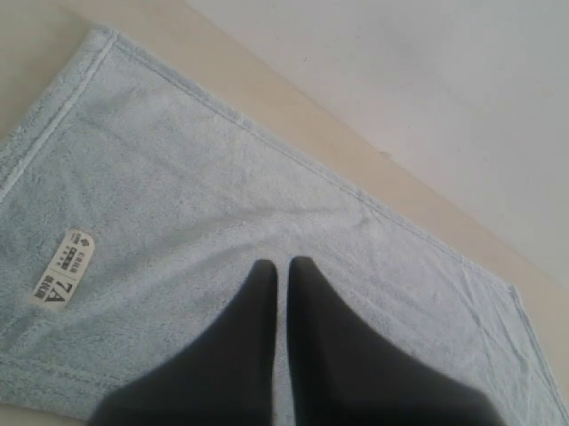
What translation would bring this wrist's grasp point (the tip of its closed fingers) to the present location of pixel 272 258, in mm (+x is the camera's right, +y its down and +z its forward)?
(-11, 30, 289)

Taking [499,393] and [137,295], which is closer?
[137,295]

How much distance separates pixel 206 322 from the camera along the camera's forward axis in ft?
1.06

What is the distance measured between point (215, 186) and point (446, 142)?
47.0 cm

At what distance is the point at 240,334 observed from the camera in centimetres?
7.7

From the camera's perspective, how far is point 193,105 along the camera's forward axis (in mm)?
478

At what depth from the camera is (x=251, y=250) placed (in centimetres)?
39.7

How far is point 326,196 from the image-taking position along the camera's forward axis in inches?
21.40

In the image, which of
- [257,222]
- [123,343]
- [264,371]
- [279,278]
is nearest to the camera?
[264,371]

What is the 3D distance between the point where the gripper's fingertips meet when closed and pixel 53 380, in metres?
0.19

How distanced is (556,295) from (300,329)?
98.1cm

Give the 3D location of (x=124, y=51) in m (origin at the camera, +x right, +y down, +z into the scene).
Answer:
(-0.164, -0.146, 0.455)

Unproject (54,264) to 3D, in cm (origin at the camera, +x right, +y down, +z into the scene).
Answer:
(-14.3, 4.5, 27.7)

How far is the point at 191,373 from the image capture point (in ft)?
0.21

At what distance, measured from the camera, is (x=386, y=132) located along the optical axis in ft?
2.41

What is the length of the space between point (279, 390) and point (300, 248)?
0.491ft

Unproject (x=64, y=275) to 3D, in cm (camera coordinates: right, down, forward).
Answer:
(-13.7, 5.2, 27.6)

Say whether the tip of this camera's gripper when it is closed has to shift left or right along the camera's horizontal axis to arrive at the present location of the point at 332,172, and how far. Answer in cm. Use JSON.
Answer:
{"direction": "right", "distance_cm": 6.6}

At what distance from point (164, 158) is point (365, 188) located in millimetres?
326

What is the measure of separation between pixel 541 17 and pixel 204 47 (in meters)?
0.45

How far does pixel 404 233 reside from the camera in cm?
61.7

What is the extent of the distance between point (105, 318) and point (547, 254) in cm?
89.0

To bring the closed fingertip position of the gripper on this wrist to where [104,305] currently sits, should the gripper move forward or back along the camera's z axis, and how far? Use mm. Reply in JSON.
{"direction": "forward", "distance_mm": 162}

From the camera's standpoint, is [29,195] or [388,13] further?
[388,13]

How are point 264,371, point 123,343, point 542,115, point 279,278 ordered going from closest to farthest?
1. point 264,371
2. point 279,278
3. point 123,343
4. point 542,115

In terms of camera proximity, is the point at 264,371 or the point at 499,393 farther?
the point at 499,393

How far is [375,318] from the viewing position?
45.6cm
